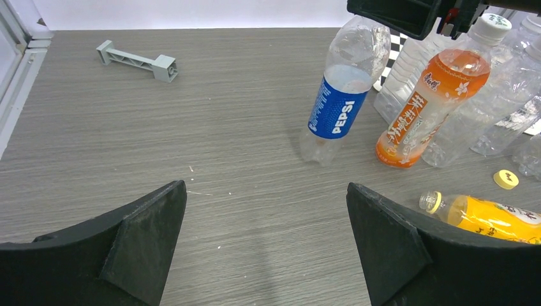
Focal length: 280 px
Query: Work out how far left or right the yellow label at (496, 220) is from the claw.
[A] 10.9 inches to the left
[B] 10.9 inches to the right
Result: B
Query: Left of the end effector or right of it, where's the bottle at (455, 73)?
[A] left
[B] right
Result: B
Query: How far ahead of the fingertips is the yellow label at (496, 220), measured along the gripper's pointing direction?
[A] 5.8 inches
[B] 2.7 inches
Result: B
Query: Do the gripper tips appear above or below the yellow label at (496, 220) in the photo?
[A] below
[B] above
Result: B
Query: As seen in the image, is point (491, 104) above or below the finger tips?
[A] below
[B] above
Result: B
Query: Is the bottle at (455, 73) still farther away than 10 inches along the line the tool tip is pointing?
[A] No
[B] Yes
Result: A
